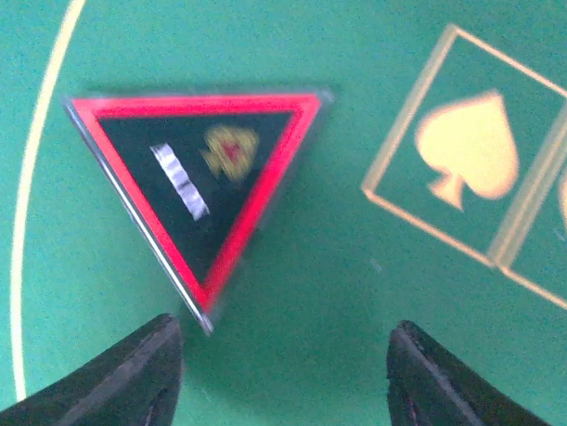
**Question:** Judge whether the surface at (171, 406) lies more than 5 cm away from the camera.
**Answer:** yes

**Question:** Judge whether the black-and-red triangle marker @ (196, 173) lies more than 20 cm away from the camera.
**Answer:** no

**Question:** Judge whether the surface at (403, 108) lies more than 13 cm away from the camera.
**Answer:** no

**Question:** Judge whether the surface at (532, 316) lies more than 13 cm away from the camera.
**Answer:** no

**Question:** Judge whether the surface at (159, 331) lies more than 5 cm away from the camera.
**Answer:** yes

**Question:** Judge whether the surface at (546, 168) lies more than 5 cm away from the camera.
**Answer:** yes

